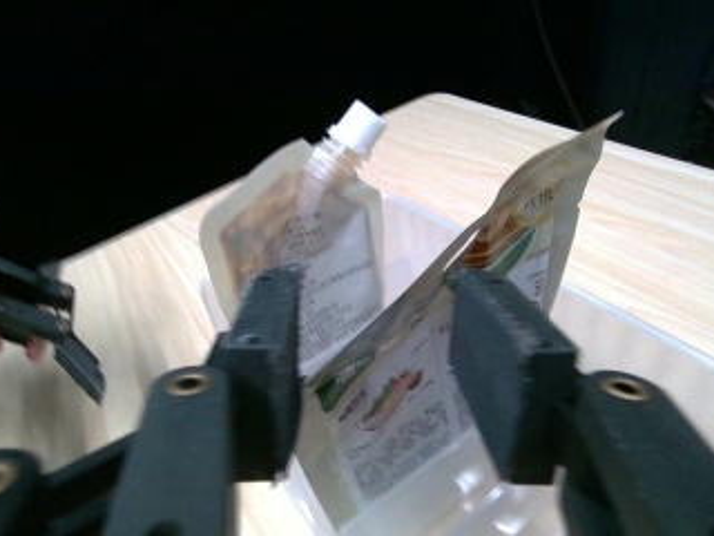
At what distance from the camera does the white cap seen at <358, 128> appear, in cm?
It's 20.7 centimetres away.
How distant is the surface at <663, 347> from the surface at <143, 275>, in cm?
Looks like 40.2 centimetres.
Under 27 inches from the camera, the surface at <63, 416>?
yes
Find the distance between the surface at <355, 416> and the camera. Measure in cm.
It's about 16.5 centimetres away.
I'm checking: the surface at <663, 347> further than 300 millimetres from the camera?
no
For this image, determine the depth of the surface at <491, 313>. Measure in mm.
That's 82 millimetres.
